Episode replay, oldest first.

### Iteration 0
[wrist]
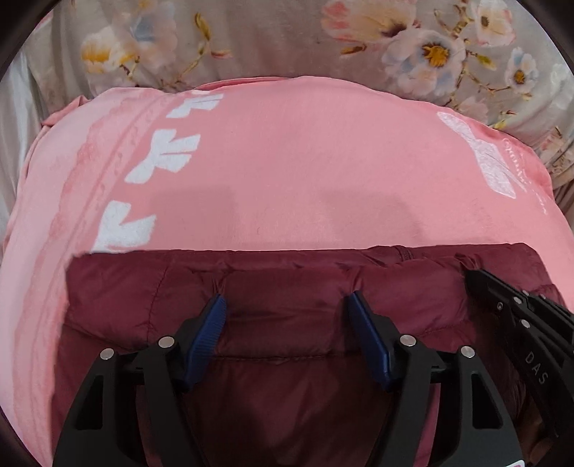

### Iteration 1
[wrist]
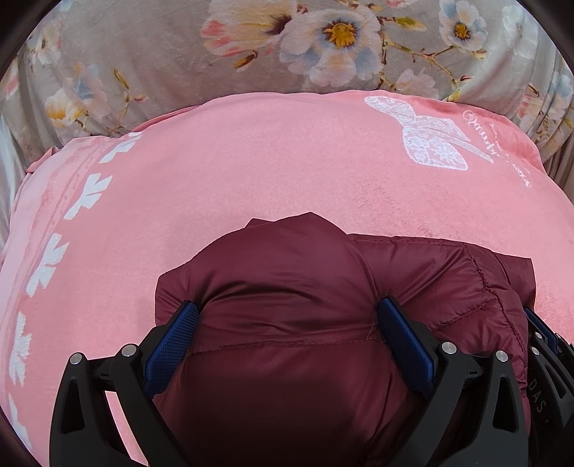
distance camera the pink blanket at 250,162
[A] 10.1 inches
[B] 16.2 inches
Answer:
A
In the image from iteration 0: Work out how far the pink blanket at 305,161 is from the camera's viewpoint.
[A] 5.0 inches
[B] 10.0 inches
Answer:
B
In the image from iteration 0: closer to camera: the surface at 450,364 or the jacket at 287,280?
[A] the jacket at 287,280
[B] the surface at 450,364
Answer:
B
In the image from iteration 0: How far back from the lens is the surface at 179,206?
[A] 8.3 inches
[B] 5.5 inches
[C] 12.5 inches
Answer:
A
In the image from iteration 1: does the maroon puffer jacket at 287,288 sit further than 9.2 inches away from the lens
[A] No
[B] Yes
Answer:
A
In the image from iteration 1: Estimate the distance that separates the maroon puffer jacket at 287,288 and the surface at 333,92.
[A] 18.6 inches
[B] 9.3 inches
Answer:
A
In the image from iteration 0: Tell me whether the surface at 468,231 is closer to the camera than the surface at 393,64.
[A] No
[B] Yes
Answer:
B
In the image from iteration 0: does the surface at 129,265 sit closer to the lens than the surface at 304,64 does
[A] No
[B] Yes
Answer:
B
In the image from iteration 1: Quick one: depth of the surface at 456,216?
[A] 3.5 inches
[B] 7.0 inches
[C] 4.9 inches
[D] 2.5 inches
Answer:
B
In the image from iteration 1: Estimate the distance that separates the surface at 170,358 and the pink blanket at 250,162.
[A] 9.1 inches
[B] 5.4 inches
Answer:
A
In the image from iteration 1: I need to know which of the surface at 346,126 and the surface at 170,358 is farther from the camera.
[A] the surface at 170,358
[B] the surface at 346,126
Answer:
B
